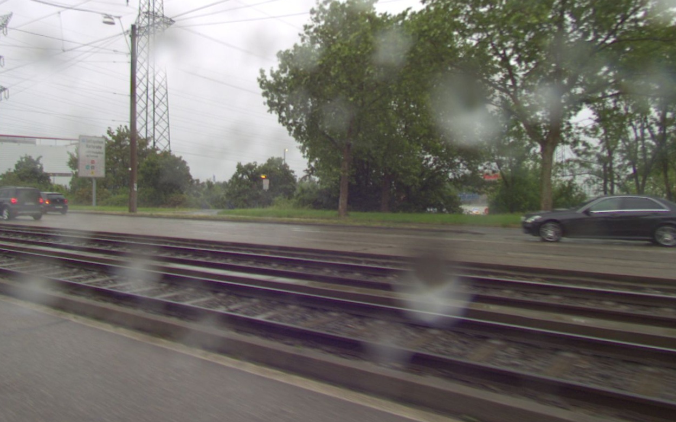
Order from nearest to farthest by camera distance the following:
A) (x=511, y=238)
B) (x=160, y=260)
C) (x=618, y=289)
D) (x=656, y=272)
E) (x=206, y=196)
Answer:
(x=618, y=289), (x=656, y=272), (x=160, y=260), (x=511, y=238), (x=206, y=196)

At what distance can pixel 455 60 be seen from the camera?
24.7 m

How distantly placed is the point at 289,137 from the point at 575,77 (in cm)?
1446

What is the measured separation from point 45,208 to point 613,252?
900 inches

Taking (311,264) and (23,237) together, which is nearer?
(311,264)

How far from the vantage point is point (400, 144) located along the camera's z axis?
34875 mm

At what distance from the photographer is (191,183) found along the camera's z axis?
57788 mm

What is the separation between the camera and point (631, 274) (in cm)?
1007

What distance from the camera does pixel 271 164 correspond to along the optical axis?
65.8m

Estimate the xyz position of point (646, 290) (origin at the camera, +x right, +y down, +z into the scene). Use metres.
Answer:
(4.45, 1.11, 8.69)

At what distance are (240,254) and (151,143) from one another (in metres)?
49.2

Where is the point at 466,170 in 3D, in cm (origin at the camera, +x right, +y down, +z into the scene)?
(989, -313, 4417)

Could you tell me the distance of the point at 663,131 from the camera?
48.3 m

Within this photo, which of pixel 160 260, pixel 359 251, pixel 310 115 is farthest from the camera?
pixel 310 115

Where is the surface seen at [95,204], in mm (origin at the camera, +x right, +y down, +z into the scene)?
(-23393, -541, 49565)

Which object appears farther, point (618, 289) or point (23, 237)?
point (23, 237)

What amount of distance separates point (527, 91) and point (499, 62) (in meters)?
2.71

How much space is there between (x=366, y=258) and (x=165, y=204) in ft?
129

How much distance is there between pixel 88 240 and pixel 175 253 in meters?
5.18

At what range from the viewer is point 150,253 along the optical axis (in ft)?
44.8

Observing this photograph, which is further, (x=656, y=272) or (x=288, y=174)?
(x=288, y=174)

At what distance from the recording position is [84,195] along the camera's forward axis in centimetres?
4986

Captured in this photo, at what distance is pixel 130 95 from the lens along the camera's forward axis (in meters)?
32.8
